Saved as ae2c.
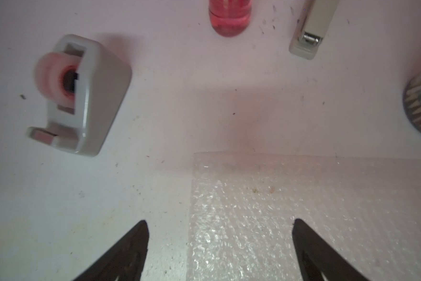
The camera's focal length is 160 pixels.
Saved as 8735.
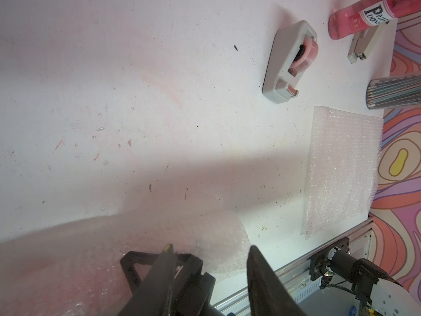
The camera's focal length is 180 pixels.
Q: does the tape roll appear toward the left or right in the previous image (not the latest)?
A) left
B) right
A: A
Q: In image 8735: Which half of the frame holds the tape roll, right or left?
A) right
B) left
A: A
